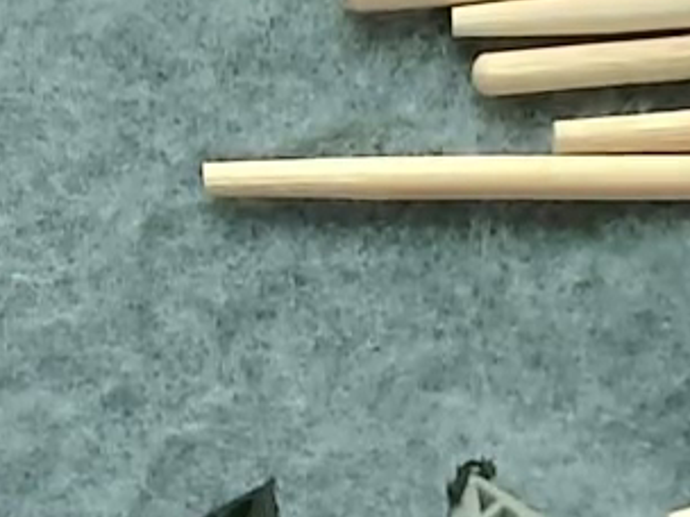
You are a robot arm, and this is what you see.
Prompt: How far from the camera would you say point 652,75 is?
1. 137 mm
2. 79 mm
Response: 1

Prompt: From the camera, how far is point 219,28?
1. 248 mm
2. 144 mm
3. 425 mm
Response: 2

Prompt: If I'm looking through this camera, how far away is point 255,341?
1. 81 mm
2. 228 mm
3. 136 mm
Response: 3

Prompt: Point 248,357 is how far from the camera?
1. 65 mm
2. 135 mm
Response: 2

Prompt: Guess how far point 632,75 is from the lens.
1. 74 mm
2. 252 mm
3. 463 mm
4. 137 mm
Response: 4

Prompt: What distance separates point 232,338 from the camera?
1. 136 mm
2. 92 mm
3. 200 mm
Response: 1

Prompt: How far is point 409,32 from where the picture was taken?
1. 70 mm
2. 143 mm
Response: 2

